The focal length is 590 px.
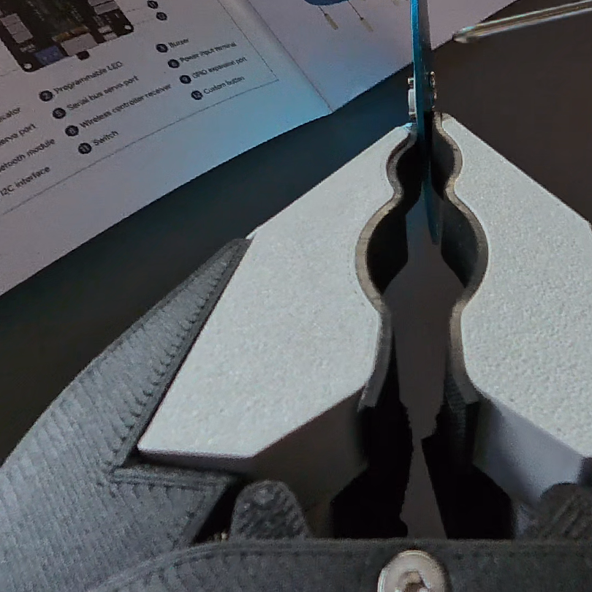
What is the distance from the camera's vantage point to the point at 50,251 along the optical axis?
0.165 m

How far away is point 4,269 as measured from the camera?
0.164m

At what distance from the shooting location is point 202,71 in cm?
17.7

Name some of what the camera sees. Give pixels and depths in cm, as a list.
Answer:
- blue disc [419, 39]: 12.0 cm

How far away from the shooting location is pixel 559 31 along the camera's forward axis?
206 millimetres

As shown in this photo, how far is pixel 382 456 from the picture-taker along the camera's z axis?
179 mm

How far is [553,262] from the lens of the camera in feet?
0.276
